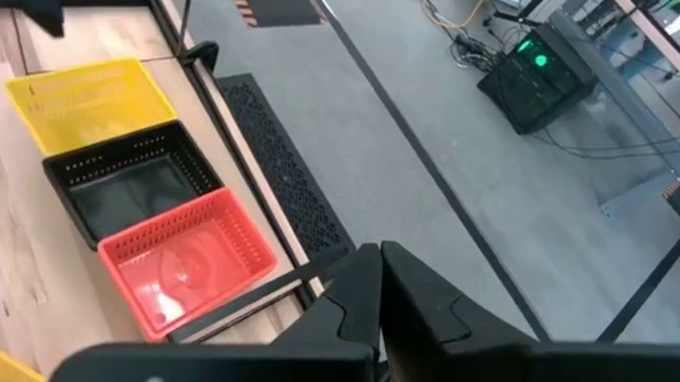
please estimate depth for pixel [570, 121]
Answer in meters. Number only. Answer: 2.951
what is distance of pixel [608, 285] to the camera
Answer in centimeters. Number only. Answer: 232.4
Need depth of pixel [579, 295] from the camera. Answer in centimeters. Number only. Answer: 217.0
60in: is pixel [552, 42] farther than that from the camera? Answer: yes
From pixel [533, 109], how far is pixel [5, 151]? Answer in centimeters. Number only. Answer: 267.4
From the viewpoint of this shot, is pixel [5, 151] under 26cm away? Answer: no
